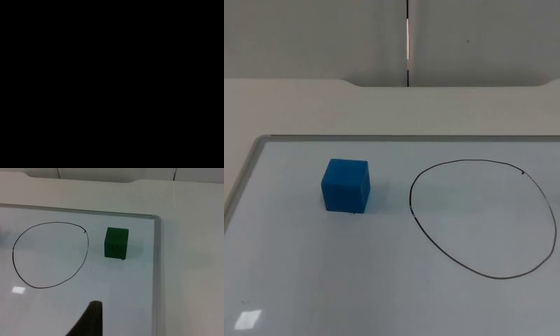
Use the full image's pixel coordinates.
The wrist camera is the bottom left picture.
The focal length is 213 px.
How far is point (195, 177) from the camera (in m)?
0.71
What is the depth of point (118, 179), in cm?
75.1
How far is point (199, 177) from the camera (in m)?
0.70
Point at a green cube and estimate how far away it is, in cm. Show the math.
Position in the image: (116, 242)
Edges: (114, 258), (117, 228)
Apparent size = sqrt((117 - 114)^2 + (258 - 228)^2) = 30 px
Physical size ≈ 6.8 cm
Depth = focal length * physical size / apparent size = 213 * 6.8 / 30 = 48.3 cm
